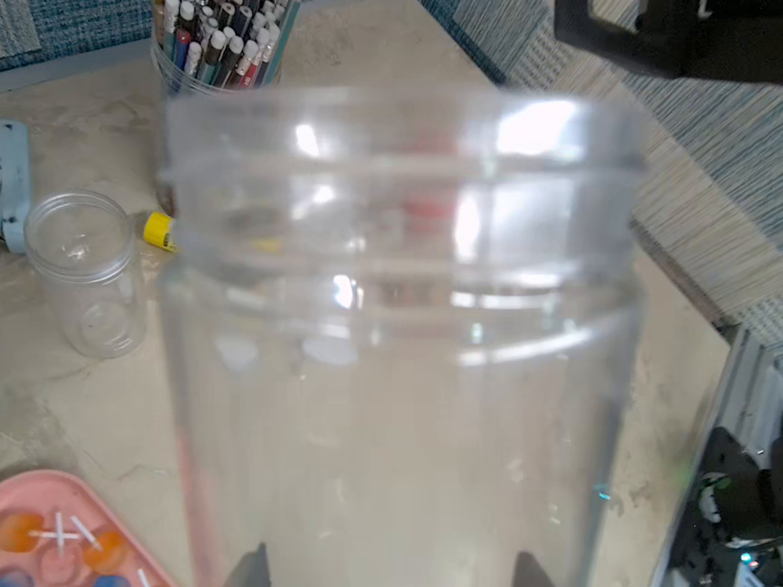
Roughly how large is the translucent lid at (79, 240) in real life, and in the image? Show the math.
True span: about 4.9 cm
Endpoints: (74, 193), (85, 281)
Span in the image = sqrt((85 - 74)^2 + (281 - 193)^2) = 89 px
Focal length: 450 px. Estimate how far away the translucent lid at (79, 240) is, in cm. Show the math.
Distance from the camera = focal length * true span / span in the image = 450 * 4.9 / 89 = 24.8 cm
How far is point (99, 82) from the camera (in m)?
0.421
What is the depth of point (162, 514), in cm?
30.7
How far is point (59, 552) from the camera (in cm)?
27.1
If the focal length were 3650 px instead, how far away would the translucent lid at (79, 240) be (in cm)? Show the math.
Distance from the camera = focal length * true span / span in the image = 3650 * 4.9 / 89 = 201.0 cm
